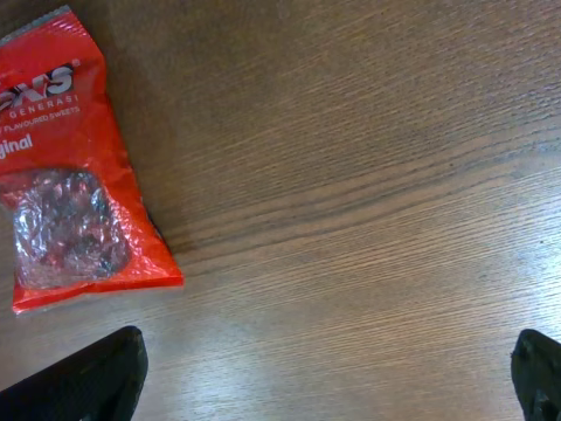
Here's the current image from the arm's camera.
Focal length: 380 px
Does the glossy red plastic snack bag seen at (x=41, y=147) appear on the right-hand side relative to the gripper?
nope
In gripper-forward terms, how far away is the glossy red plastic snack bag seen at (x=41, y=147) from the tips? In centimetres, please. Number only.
13.4
